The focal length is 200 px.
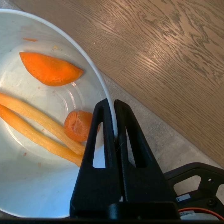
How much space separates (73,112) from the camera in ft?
0.480

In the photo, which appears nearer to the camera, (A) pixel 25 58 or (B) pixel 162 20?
(A) pixel 25 58

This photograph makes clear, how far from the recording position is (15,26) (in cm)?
11.5

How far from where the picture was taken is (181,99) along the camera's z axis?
75.4 centimetres

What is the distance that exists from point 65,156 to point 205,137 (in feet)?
2.411

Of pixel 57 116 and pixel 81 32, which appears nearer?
pixel 57 116

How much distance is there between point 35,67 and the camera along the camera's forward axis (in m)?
0.137

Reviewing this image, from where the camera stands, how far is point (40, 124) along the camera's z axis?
0.152 m

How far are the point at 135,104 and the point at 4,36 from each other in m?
0.646

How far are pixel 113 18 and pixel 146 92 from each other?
0.954 ft

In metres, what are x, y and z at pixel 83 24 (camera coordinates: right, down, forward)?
(-0.106, -0.318, 0.716)

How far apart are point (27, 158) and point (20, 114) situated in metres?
0.037

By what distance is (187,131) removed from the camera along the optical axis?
30.48 inches

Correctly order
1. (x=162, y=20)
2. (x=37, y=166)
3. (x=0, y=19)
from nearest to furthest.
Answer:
(x=0, y=19), (x=37, y=166), (x=162, y=20)

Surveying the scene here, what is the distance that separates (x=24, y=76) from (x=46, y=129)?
0.145 ft

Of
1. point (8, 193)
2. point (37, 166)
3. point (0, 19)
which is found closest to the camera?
point (0, 19)

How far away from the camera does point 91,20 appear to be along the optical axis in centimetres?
71.4

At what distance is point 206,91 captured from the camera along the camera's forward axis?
2.444ft

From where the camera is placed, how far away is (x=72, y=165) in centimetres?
15.8

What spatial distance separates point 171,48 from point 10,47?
67.6 cm

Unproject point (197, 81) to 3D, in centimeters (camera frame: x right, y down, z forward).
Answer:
(30.3, -10.7, 74.0)

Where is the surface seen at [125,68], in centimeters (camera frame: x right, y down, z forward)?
(4.6, -15.8, 73.9)

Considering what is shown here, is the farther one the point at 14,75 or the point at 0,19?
the point at 14,75
